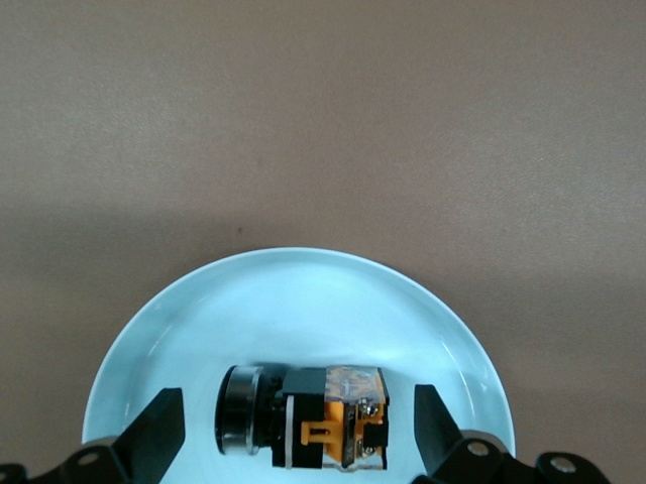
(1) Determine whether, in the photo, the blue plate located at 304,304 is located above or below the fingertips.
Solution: above
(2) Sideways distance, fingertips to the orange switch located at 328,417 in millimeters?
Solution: 11 millimetres right
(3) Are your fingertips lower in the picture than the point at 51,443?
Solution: no
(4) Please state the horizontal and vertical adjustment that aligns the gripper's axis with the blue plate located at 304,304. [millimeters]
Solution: 0 millimetres right / 35 millimetres up
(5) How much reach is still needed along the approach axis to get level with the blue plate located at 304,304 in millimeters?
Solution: 18 millimetres
